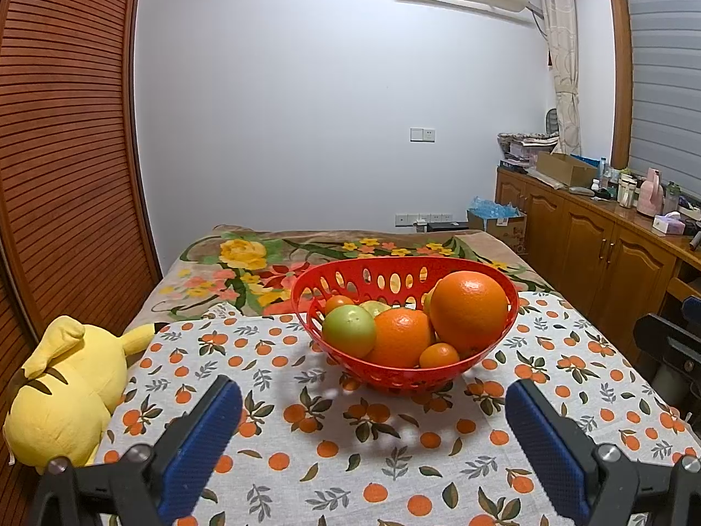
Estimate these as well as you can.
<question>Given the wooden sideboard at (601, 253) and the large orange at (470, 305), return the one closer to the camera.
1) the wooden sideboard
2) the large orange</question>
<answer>2) the large orange</answer>
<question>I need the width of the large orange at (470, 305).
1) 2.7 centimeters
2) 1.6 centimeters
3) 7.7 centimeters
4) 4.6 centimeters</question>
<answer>3) 7.7 centimeters</answer>
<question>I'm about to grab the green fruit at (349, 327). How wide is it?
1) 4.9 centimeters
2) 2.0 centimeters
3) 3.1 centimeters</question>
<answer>1) 4.9 centimeters</answer>
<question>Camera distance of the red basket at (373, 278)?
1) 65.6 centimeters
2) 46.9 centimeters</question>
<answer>2) 46.9 centimeters</answer>
